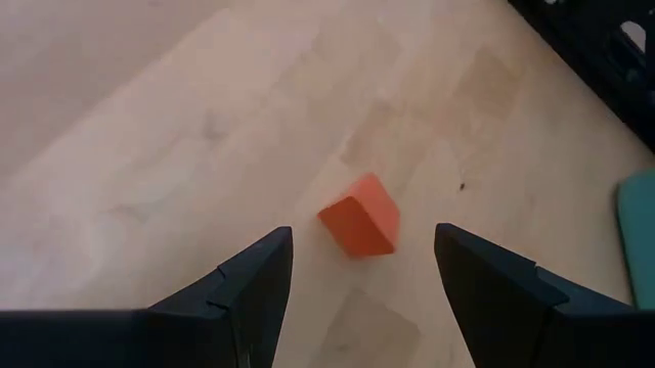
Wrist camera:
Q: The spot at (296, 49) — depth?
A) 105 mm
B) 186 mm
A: B) 186 mm
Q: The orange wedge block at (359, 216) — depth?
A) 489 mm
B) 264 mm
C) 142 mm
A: C) 142 mm
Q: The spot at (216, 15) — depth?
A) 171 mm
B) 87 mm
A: A) 171 mm
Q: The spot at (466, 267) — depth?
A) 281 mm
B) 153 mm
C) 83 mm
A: C) 83 mm
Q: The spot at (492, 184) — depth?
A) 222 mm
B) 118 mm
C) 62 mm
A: A) 222 mm
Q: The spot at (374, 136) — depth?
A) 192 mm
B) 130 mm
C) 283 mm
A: A) 192 mm
